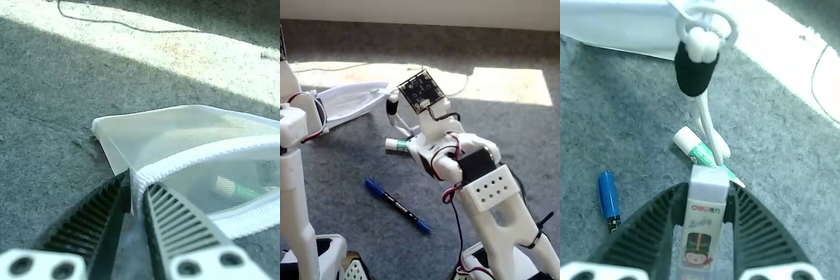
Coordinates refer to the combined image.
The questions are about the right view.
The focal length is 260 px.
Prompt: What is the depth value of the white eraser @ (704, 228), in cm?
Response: The camera is 11.5 cm from the white eraser @ (704, 228).

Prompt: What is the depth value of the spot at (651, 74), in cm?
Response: The camera is 28.3 cm from the spot at (651, 74).

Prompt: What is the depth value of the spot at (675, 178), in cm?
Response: The camera is 25.5 cm from the spot at (675, 178).

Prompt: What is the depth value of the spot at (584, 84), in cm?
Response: The camera is 27.8 cm from the spot at (584, 84).

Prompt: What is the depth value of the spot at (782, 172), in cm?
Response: The camera is 26.0 cm from the spot at (782, 172).

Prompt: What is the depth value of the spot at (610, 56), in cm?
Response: The camera is 28.7 cm from the spot at (610, 56).

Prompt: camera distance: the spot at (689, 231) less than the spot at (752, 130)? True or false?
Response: true

